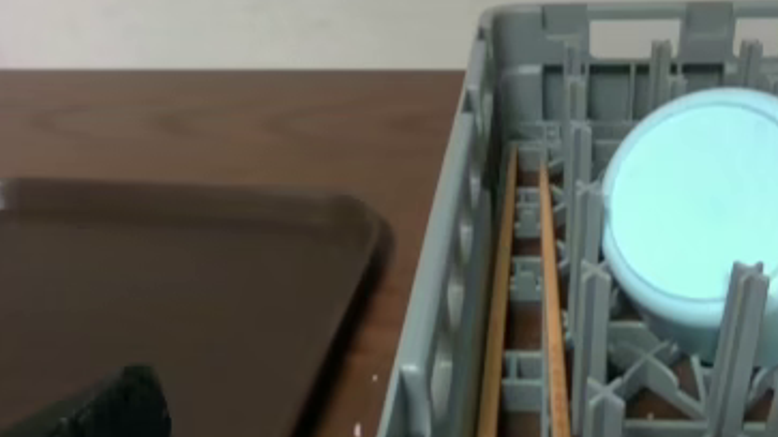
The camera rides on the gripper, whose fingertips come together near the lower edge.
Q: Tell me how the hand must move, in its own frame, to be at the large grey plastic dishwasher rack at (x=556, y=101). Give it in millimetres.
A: Right 40 millimetres, then down 90 millimetres, then forward 391 millimetres
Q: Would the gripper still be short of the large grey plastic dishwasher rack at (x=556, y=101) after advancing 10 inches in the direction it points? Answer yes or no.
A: Yes
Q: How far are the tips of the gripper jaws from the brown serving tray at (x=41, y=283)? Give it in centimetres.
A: Approx. 38.5 centimetres
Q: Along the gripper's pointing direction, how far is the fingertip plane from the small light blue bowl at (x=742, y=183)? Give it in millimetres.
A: Approx. 168 millimetres
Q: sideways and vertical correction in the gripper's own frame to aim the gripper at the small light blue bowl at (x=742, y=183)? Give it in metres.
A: Right 0.093 metres, then down 0.045 metres
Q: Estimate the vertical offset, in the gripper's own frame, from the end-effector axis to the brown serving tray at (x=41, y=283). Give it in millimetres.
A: Down 148 millimetres
